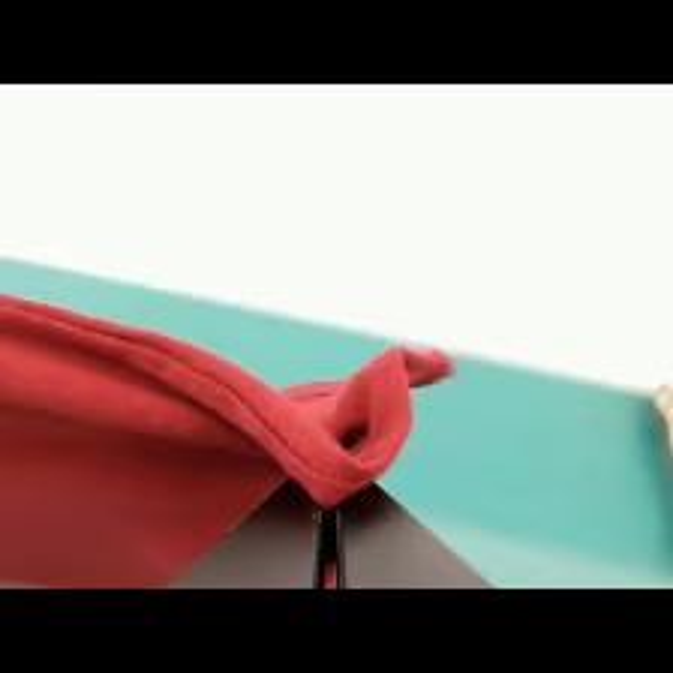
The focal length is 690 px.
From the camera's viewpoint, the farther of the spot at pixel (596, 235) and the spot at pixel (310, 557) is the spot at pixel (596, 235).
